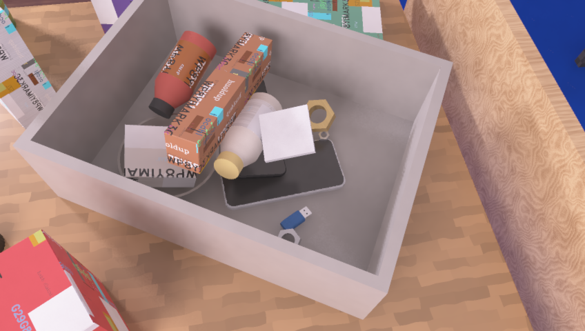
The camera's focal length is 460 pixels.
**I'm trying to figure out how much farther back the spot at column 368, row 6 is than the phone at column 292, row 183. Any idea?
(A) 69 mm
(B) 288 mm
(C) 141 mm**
C

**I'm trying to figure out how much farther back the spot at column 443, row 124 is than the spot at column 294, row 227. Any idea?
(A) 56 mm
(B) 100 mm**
B

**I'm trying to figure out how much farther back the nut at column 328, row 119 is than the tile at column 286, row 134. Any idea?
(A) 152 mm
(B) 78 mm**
B

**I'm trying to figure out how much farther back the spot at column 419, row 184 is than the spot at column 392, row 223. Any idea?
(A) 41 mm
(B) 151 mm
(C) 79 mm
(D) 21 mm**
B

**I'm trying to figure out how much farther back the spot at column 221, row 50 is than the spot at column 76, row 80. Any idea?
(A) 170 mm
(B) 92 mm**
A

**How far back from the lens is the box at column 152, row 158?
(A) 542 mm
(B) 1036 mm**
A

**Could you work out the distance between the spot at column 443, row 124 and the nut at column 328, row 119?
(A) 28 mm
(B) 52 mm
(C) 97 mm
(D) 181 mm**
D

